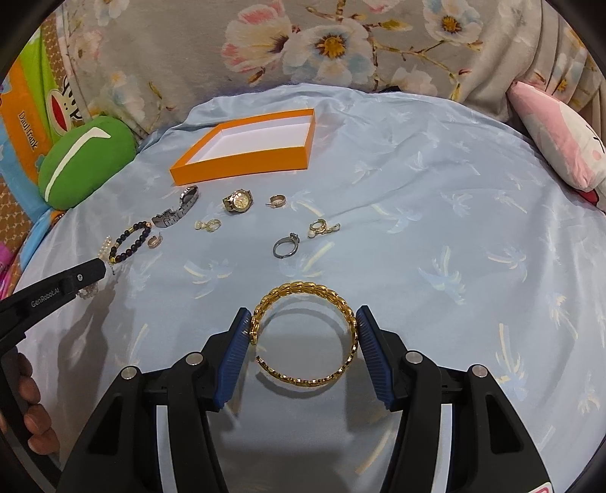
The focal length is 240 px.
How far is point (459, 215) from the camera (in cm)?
19.7
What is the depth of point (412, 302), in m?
0.144
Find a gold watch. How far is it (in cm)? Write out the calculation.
Pixel: (241, 201)
Endpoints: (225, 208), (251, 195)
Apparent size = sqrt((251 - 225)^2 + (208 - 195)^2) = 29 px
True size ≈ 3.0 cm
Distance = focal length * true size / apparent size = 240 * 3.0 / 29 = 24.8 cm
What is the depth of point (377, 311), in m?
0.144
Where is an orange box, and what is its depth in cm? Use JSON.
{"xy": [274, 141], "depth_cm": 37.1}
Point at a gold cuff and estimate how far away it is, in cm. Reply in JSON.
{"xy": [291, 288], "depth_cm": 13.8}
